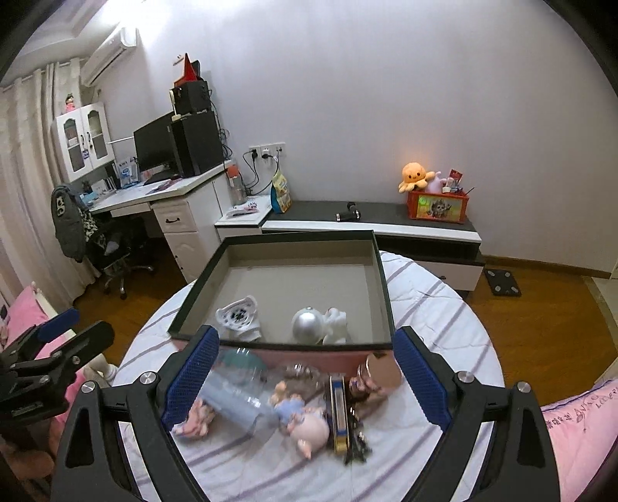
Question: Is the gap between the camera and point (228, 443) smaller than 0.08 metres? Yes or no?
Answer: no

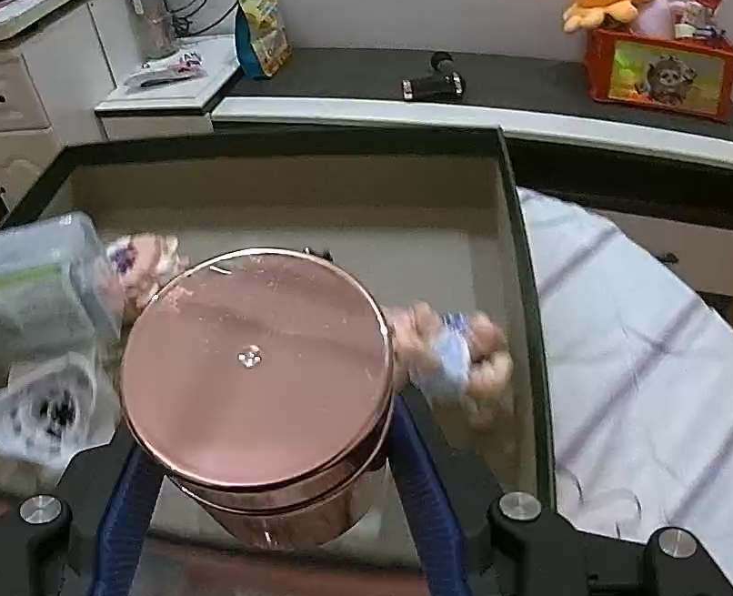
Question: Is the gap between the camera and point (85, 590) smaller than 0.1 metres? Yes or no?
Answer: yes

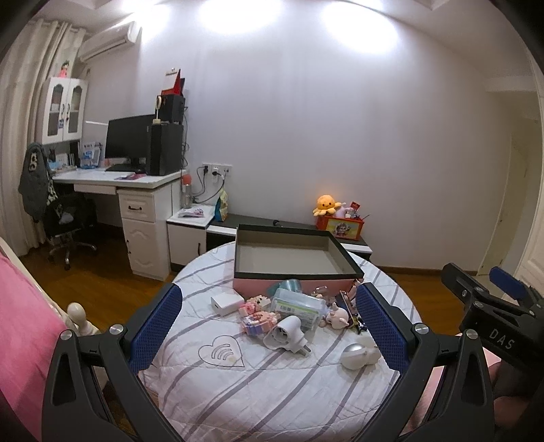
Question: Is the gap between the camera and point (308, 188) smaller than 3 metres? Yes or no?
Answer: yes

